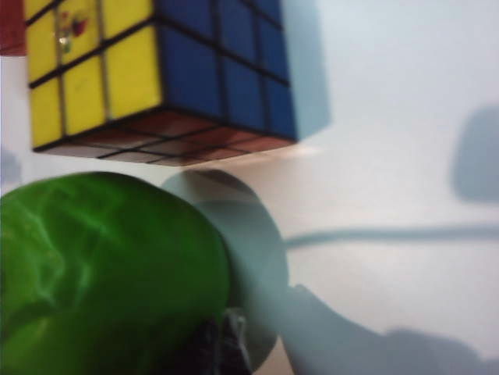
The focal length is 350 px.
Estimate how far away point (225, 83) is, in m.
0.089
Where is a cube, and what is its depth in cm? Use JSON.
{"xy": [160, 82], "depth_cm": 7.2}
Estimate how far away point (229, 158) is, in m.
0.136
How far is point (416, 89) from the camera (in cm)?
10.0
